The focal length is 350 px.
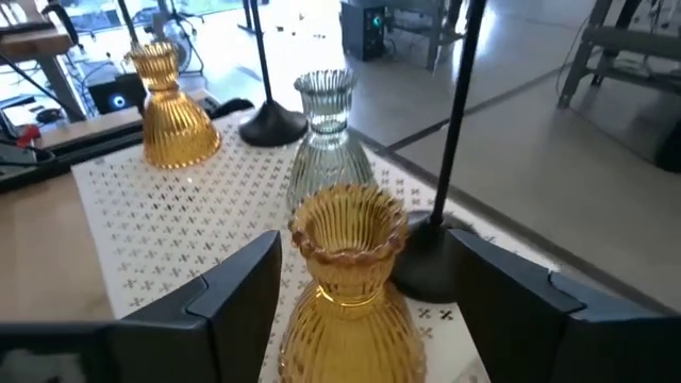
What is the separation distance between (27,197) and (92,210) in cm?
35.6

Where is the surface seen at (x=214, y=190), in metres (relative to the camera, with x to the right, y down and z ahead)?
(-0.099, -0.001, 0.272)

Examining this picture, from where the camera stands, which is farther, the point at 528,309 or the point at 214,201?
the point at 214,201

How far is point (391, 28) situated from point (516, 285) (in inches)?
155.08

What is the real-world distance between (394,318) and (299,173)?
0.466 ft

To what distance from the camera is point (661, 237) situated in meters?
1.503

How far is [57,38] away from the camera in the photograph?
3.727 feet

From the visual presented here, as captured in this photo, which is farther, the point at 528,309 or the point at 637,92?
the point at 637,92

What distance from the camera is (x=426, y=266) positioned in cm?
18.8

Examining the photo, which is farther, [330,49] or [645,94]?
[330,49]

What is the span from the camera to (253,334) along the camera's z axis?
0.260 feet

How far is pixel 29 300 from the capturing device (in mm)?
360

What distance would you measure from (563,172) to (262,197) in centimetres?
208.5

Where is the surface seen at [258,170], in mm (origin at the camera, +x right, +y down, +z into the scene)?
(-69, -18, 291)

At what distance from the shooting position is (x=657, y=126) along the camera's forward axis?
2.240m

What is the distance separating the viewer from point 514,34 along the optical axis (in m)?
3.889

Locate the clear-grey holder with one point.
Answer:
(326, 126)

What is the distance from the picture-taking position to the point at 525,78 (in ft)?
9.743
